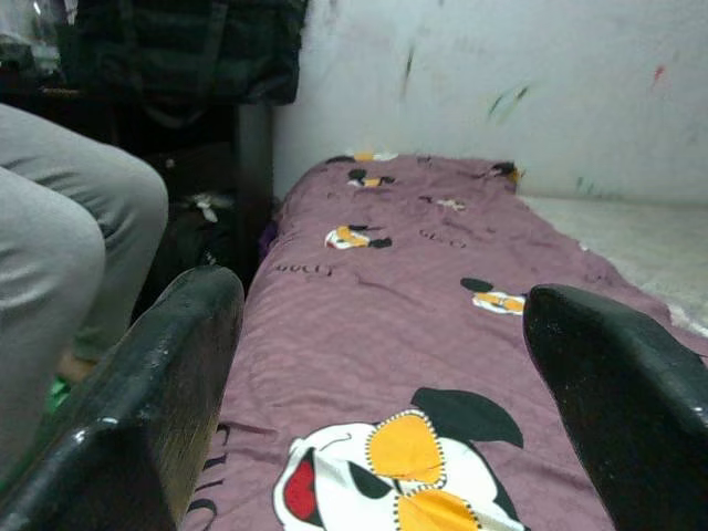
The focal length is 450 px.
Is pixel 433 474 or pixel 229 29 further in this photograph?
pixel 229 29

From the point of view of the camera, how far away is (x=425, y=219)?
3.313 ft

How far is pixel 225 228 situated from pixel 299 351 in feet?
2.203

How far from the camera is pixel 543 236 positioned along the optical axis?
963mm

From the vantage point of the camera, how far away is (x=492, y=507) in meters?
0.345

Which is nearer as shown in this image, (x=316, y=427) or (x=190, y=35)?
(x=316, y=427)

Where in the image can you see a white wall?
[498, 76]

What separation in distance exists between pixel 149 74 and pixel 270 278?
0.555 metres

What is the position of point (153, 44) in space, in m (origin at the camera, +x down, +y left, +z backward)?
(-0.457, 0.419, -0.934)

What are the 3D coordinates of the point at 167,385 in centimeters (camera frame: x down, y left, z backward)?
(1.7, 2.6, -6.2)

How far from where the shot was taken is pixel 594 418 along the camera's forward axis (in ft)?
0.249

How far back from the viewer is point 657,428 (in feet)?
0.200

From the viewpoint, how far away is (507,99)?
135.4cm

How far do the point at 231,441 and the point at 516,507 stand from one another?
24.9cm

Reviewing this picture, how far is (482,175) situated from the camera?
53.61 inches

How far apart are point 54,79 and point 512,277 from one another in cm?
110.3

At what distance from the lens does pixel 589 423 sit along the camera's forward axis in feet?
0.253

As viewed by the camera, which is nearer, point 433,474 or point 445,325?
point 433,474
